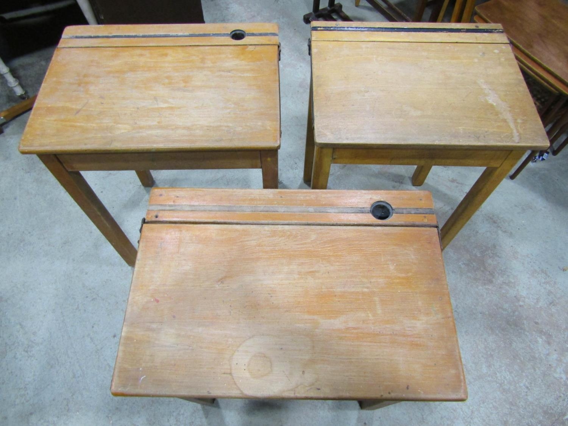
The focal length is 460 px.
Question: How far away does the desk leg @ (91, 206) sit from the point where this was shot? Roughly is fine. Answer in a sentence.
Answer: The z-distance from the camera to the desk leg @ (91, 206) is 121 centimeters.

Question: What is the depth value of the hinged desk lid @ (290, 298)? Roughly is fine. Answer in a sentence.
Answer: The range from the camera to the hinged desk lid @ (290, 298) is 90 centimeters.

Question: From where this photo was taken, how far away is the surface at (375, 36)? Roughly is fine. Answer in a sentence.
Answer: Seen from the camera, the surface at (375, 36) lies at a depth of 123 centimeters.

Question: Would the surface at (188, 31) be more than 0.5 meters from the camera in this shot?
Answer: Yep

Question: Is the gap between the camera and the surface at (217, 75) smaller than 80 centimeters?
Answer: Nope

